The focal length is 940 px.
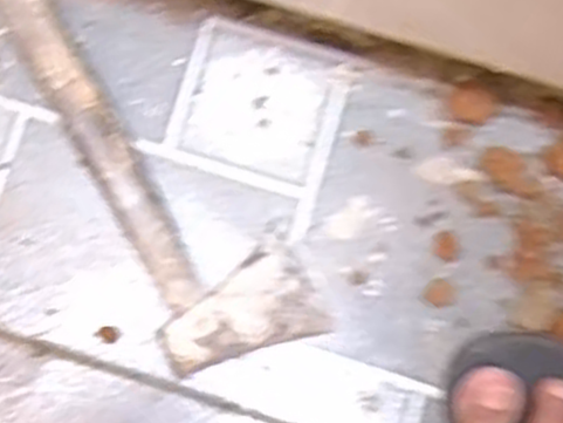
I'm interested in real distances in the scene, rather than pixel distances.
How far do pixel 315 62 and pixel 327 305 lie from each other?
0.164m

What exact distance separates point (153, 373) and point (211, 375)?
0.122 feet

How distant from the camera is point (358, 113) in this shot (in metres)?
0.644

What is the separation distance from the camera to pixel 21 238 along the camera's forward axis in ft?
1.993

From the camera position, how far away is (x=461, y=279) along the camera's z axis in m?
0.633

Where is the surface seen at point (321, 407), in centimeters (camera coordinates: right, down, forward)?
(2.5, 12.5, 61.7)

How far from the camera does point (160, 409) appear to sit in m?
0.601

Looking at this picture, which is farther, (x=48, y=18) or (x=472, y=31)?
(x=48, y=18)

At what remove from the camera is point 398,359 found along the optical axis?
0.620 meters

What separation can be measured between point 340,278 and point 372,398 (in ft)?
0.257

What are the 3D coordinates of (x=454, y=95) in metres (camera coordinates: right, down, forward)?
(0.115, -0.078, 0.649)

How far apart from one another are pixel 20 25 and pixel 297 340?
27.6 cm

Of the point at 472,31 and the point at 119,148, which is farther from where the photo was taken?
the point at 119,148

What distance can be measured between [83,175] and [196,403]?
0.548ft

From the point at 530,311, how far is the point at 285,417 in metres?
0.172

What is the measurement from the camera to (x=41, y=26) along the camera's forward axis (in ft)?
1.968

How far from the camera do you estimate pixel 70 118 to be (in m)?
0.598

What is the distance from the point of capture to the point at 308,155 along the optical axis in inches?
25.14

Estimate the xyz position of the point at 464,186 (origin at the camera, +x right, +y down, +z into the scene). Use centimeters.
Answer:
(12.0, -1.7, 64.4)

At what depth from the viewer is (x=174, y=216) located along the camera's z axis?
613mm

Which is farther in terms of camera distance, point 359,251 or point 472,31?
point 359,251
